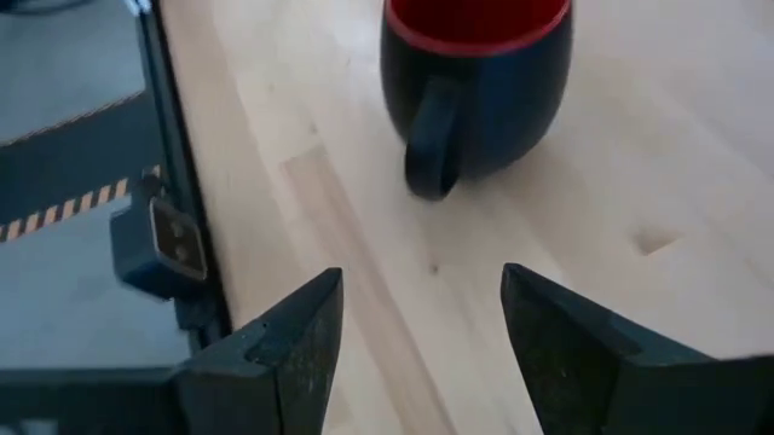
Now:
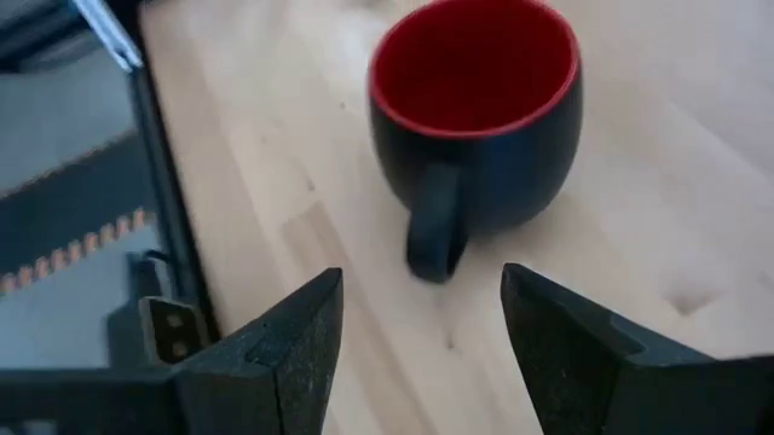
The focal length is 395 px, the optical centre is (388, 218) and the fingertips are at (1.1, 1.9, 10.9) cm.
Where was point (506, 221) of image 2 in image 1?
[494, 159]
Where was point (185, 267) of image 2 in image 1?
[186, 193]
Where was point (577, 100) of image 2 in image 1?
[567, 37]
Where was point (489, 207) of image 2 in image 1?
[482, 136]
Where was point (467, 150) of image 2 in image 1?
[467, 66]
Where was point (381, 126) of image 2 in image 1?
[389, 46]
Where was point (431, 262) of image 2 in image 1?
[426, 171]
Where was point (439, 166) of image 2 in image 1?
[439, 81]
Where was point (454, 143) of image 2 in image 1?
[455, 58]
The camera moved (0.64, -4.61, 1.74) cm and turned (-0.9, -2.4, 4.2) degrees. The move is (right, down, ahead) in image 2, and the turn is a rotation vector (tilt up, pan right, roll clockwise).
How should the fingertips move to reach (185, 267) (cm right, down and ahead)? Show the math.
In image 1: (186, 193)
Lens distortion: small
Without the rotation = (186, 193) rotated by (0.9, 2.4, -4.2) degrees = (205, 201)
Shift in y = 201 - 267 = -66 px
Pixels from centre = 201 - 218 = -17 px
Depth = (focal length × move down - pixels from centre × move ahead) / shift = (395 × (-4.61) - (-17) × 1.74) / (-66) = (-1820.95 - (-29.58)) / (-66) = -1791.37 / (-66) = 27.1 cm
Right of the camera = (x - centre x) × depth / focal length = (185 - 388) × 27.1 / 395 = -13.9 cm
Down from the camera = (y - centre y) × depth / focal length = (267 - 218) × 27.1 / 395 = 3.4 cm
Offset = (right, down, depth) - fingertips = (-13.9, 3.4, 27.1) - (1.1, 1.9, 10.9) = (-15.0, 1.5, 16.2) cm
Would the fingertips close on that exact spot? no
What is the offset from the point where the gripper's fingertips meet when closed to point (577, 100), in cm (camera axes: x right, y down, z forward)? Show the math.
In image 1: (567, 37)
Lens distortion: small
Without the rotation = (567, 37) rotated by (0.9, 2.4, -4.2) degrees = (574, 12)
Shift in y = 12 - 100 = -88 px
Pixels from centre = 12 - 218 = -206 px
Depth = (focal length × move down - pixels from centre × move ahead) / shift = (395 × (-4.61) - (-206) × 1.74) / (-88) = (-1820.95 - (-358.44)) / (-88) = -1462.51 / (-88) = 16.6 cm
Right of the camera = (x - centre x) × depth / focal length = (577 - 388) × 16.6 / 395 = 7.9 cm
Down from the camera = (y - centre y) × depth / focal length = (100 - 218) × 16.6 / 395 = -5.0 cm
Offset = (right, down, depth) - fingertips = (7.9, -5.0, 16.6) - (1.1, 1.9, 10.9) = (6.8, -6.9, 5.7) cm
Would the fingertips close on that exact spot? no
